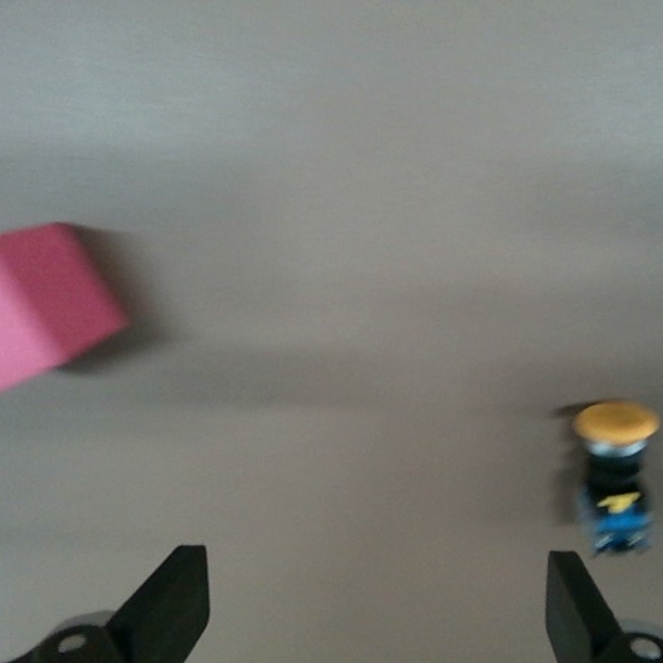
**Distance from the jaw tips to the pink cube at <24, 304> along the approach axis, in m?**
0.085 m

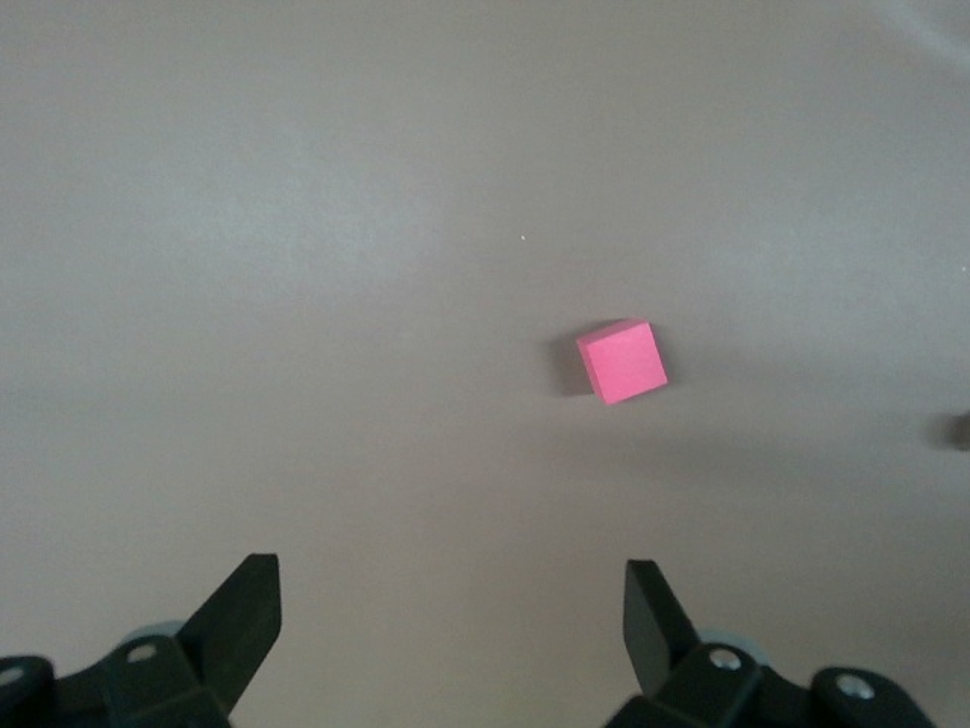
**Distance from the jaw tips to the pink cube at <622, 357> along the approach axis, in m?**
0.370 m

